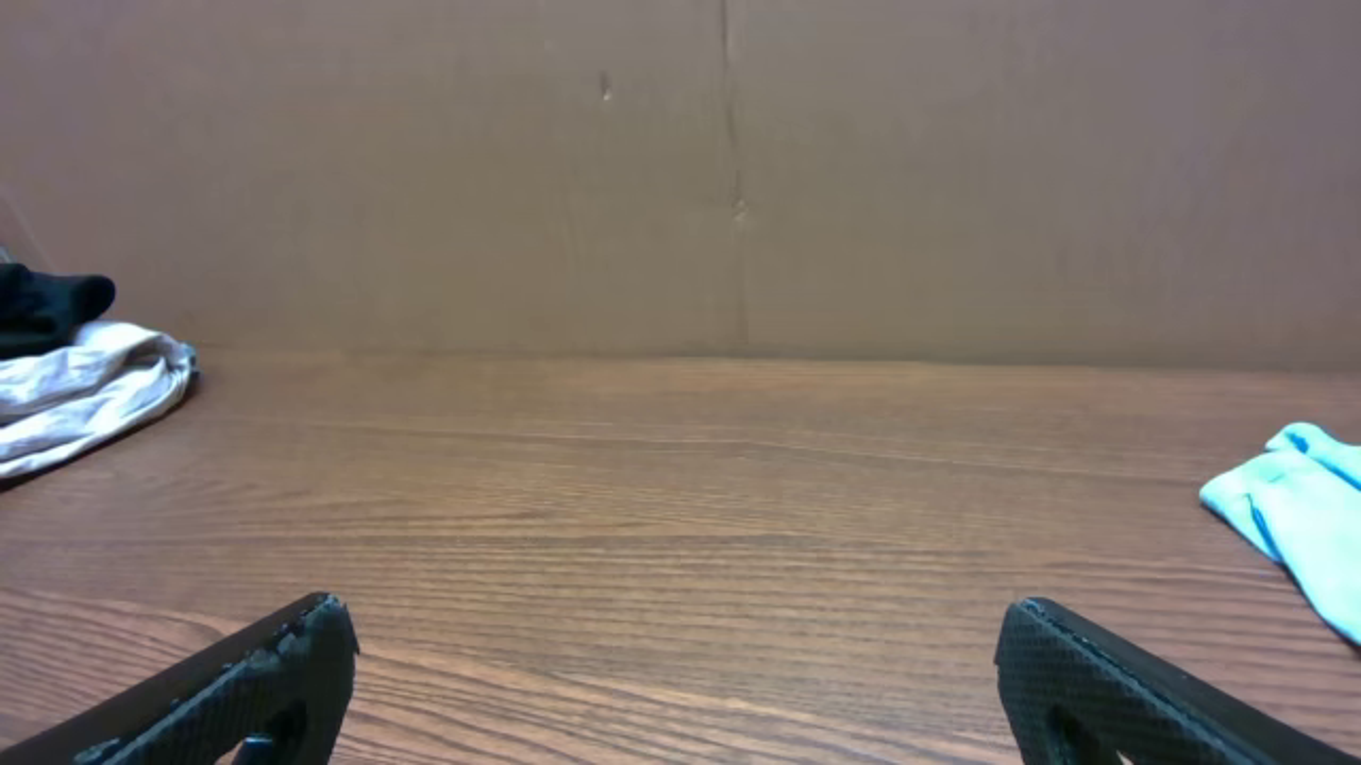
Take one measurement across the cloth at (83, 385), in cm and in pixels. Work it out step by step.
True span ≈ 8.6 cm
Opposite edges: (67, 347), (107, 438)
Span in pixels = √((107 - 67)² + (438 - 347)²) = 99 px
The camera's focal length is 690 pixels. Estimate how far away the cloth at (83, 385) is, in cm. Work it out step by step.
Distance from the camera = focal length × true span / span in pixels = 690 × 8.6 / 99 = 59.9 cm
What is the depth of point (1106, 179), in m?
0.518
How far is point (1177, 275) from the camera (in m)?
0.538
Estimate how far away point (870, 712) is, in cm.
29.4
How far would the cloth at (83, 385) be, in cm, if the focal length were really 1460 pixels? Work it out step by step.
Distance from the camera = focal length × true span / span in pixels = 1460 × 8.6 / 99 = 126.8 cm
